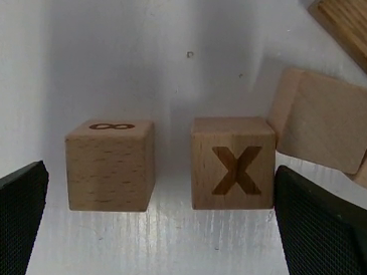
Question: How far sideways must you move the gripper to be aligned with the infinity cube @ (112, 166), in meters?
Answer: left by 0.016

